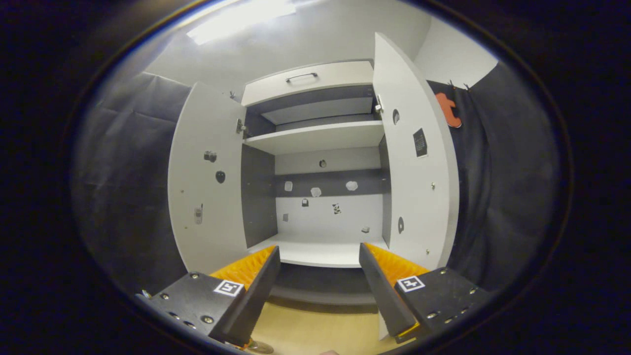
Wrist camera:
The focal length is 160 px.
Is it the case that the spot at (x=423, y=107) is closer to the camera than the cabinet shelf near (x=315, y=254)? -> Yes.
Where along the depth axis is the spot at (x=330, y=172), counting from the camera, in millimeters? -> Around 723 mm.
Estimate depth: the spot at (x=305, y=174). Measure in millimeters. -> Around 752 mm.
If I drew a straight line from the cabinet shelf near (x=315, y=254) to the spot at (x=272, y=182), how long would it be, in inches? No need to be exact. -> Around 17 in.
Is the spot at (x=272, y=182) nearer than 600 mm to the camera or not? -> No.
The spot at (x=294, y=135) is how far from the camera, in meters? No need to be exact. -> Around 0.51 m.
